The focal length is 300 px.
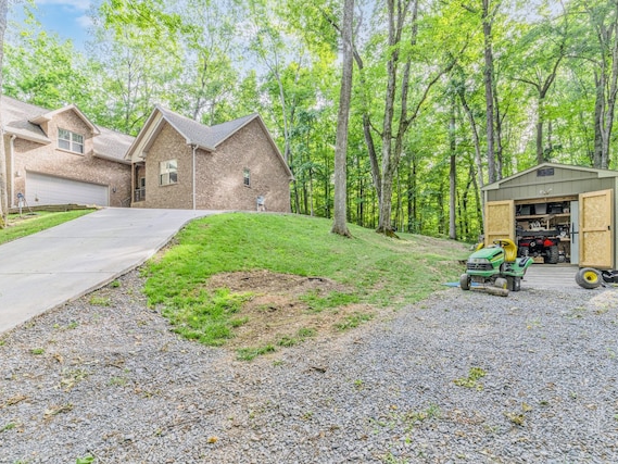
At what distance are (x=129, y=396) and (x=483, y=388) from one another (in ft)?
10.2

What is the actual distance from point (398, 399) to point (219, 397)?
5.02 feet

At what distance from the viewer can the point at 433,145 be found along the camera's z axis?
20962 mm

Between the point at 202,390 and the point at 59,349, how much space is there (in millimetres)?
2001

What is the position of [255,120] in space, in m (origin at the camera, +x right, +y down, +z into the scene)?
(-3.34, -7.11, 19.40)

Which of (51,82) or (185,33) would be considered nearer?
(185,33)

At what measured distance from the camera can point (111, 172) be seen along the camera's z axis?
64.4 feet

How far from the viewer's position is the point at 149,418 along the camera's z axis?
7.89 feet

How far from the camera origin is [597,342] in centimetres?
351

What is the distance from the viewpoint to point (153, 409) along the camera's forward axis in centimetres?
253

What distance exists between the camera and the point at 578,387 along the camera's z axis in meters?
2.57

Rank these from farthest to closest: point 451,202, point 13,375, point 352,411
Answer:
point 451,202 > point 13,375 > point 352,411

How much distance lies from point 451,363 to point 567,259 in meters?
10.5

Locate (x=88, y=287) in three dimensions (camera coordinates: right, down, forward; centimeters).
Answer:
(-359, 90, 509)

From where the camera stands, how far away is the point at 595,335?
374 centimetres

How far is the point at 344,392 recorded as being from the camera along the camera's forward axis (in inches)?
104

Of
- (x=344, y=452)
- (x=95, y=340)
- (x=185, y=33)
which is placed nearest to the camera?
(x=344, y=452)

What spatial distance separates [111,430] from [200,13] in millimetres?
30302

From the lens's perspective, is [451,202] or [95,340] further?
[451,202]

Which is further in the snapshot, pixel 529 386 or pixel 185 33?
pixel 185 33

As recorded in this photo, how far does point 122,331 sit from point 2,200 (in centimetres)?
1095

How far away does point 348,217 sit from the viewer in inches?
1197

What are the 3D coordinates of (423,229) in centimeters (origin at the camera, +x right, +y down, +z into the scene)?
(1062, -20, 2775)
